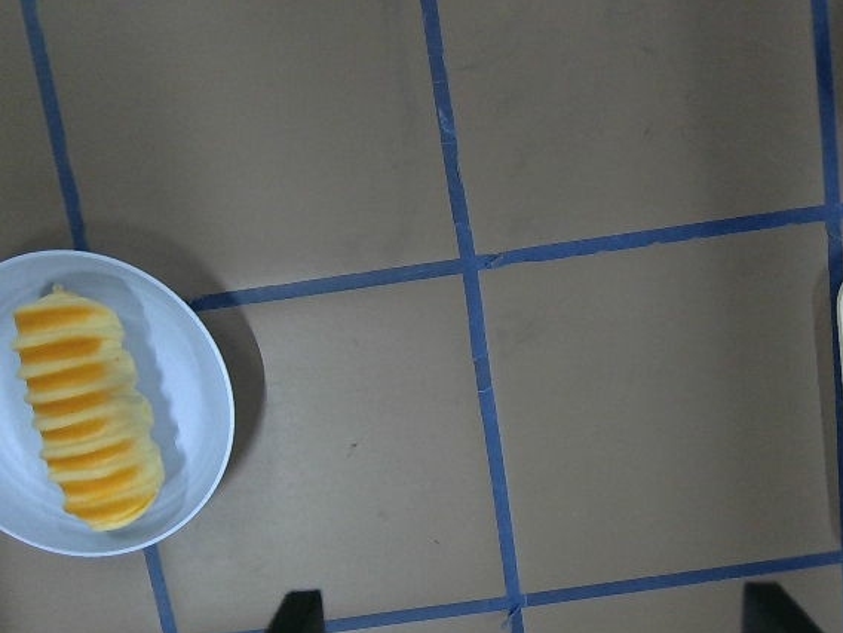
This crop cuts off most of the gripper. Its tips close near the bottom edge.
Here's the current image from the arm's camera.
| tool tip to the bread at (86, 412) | 361 mm |
